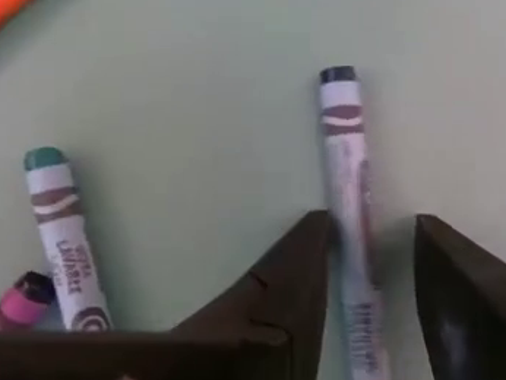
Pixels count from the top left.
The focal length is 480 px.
Q1. Would turning the camera to the right make the purple-pink crayon located at <16, 313> drift toward the edge of the frame?
A) yes
B) no
A1. A

Q2. To drag the blue-grey paper-wrapped crayon located at <53, 189> toward the middle of the image, which side of it do you hold, left or right?
A) right
B) left
A2. A

Q3. Is the purple-pink crayon located at <16, 313> lost if only the right half of the frame is kept?
A) yes
B) no
A3. A

